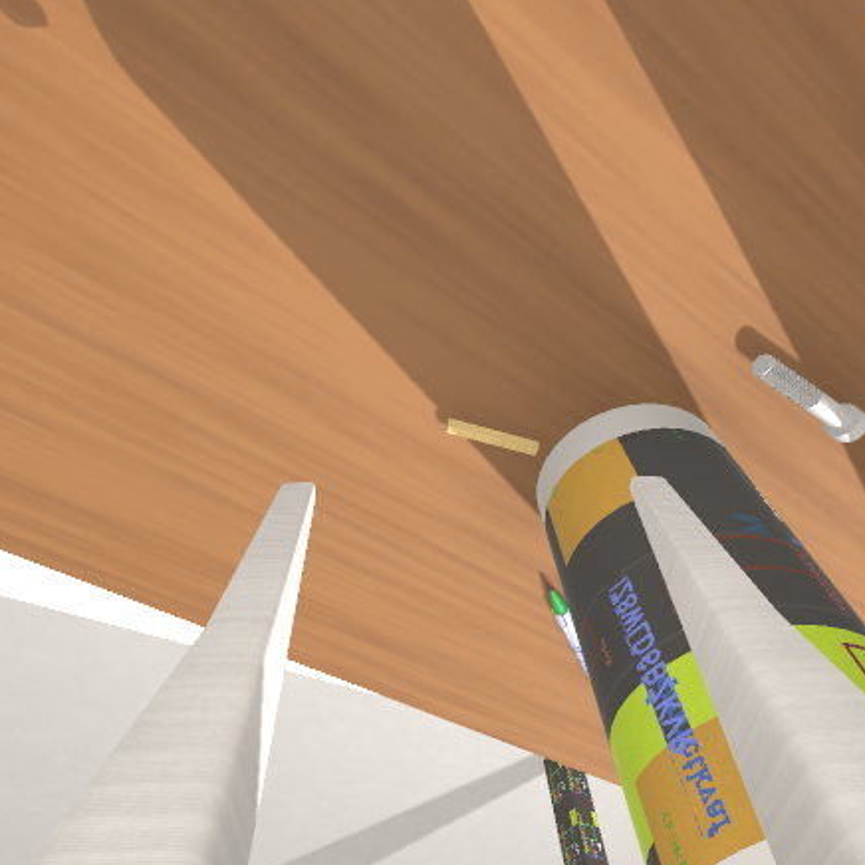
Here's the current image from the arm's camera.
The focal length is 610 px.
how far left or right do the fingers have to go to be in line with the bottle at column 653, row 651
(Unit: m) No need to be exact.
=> Right: 0.04 m
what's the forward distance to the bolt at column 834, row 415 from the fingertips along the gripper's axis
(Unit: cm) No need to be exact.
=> 7 cm
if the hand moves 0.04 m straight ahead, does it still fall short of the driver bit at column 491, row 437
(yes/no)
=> Yes
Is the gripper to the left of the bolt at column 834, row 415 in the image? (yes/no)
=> Yes
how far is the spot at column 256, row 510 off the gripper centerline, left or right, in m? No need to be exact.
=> Left: 0.07 m
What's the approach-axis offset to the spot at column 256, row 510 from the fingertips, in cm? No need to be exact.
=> 8 cm
